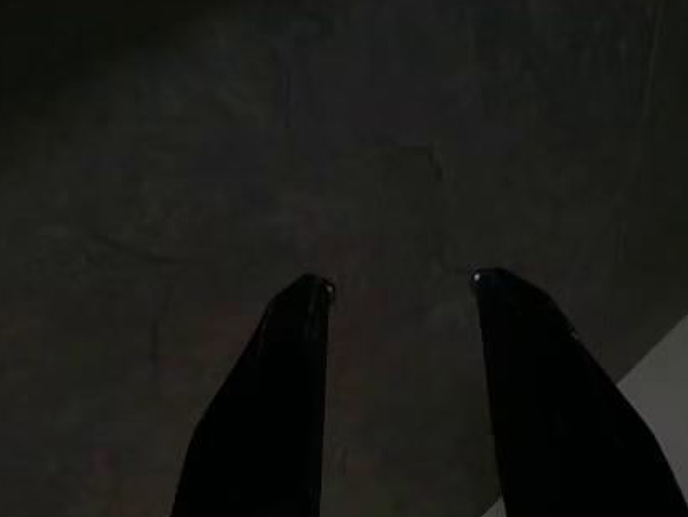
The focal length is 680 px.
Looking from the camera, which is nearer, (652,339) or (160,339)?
(160,339)

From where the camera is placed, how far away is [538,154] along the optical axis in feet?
1.166

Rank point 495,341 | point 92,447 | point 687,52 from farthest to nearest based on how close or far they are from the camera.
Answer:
1. point 687,52
2. point 92,447
3. point 495,341

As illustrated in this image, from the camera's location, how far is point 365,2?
0.731 ft

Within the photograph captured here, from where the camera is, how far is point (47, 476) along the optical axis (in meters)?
0.268

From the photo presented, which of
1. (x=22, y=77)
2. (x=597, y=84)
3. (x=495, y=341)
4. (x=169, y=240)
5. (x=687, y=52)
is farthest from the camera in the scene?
(x=687, y=52)

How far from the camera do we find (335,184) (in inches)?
10.59

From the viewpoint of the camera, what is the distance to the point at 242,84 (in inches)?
8.40

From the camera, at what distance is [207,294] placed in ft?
0.861

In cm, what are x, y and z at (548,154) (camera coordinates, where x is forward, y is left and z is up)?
(36.3, -11.1, 5.7)

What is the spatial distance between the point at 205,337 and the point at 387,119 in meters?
0.114

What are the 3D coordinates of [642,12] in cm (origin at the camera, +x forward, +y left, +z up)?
(33.6, -15.4, 12.7)

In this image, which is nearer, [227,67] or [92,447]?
[227,67]

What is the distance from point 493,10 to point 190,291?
6.41 inches

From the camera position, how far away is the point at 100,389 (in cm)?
25.8

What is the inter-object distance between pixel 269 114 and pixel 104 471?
0.167 m

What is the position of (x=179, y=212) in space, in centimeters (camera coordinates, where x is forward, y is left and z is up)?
(22.9, 5.6, 1.6)

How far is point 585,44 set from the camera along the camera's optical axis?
0.321 meters

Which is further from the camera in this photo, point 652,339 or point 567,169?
point 652,339

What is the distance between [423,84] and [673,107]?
0.248 metres

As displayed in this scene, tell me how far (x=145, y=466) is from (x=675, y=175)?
42.2 centimetres

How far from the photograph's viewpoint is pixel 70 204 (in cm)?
20.2

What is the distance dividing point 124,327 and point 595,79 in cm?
26.3
